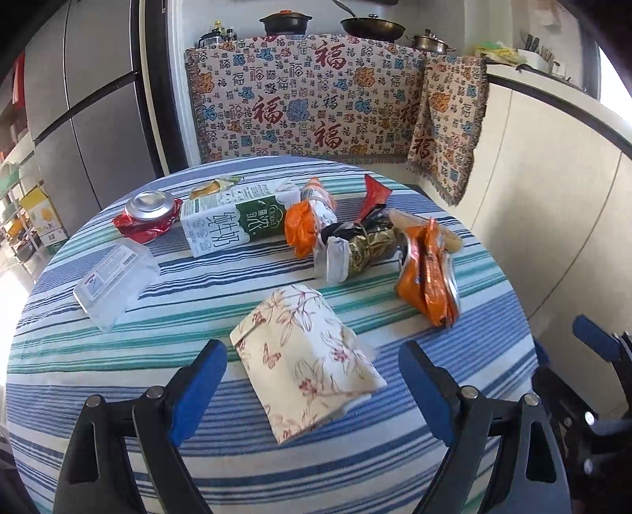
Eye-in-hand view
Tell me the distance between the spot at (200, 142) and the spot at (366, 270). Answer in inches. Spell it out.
thirty-seven inches

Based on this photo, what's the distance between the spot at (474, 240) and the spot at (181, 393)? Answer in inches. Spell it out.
thirteen inches

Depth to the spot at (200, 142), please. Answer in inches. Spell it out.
thirty-two inches

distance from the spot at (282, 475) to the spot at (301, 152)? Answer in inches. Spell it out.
forty-one inches

